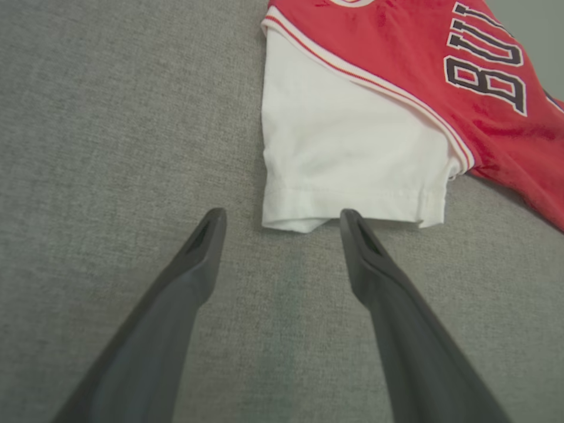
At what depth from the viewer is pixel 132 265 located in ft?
0.327

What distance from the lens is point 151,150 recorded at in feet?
0.371

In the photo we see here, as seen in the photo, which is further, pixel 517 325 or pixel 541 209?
pixel 541 209

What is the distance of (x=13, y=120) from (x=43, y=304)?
6.6 centimetres

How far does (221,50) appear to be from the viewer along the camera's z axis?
145 millimetres

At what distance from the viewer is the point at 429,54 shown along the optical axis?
0.198m

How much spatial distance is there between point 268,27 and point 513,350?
0.234 m

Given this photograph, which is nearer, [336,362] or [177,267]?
[177,267]

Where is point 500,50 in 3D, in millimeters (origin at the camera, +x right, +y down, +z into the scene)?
(169, -125, 215)

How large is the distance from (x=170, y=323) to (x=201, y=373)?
0.148ft

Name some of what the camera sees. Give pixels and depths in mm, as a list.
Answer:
- white sleeve (344, 159): 143 mm

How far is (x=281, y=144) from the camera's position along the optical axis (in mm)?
135

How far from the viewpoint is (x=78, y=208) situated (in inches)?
3.81

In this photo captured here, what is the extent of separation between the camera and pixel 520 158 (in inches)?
8.27

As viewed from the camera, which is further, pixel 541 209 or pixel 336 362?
pixel 541 209

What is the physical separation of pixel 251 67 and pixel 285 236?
92 mm

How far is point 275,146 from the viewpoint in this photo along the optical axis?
0.133 meters

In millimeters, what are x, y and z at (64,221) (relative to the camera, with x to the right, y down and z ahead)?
(-74, 3, 94)
